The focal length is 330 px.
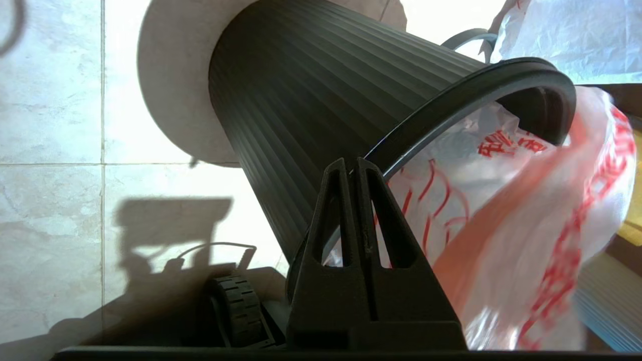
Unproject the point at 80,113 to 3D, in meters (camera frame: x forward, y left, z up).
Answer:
(0.317, 0.237, 0.069)

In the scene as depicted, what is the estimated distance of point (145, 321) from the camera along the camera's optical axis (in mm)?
567

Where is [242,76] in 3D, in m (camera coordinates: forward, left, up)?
(0.298, 0.073, 0.098)

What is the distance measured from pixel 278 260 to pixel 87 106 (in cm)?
44.8

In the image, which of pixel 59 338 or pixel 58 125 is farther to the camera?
pixel 59 338

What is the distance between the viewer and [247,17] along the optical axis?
328 mm

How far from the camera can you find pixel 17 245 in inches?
14.50

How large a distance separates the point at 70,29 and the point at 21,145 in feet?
0.409

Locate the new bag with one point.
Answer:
(501,226)

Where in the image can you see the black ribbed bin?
(301,100)

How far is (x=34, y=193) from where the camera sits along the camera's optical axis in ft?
1.121

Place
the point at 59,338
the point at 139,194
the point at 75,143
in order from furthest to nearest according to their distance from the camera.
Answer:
the point at 59,338 > the point at 139,194 > the point at 75,143

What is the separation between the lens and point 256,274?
2.162 ft

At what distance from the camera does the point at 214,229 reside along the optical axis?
1.694ft

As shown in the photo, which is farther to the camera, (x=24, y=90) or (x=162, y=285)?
(x=162, y=285)

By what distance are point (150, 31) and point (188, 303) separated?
1.556 ft

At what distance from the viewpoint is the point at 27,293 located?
41.2 centimetres

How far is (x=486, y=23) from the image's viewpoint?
54.3 cm

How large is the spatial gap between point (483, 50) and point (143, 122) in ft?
1.821
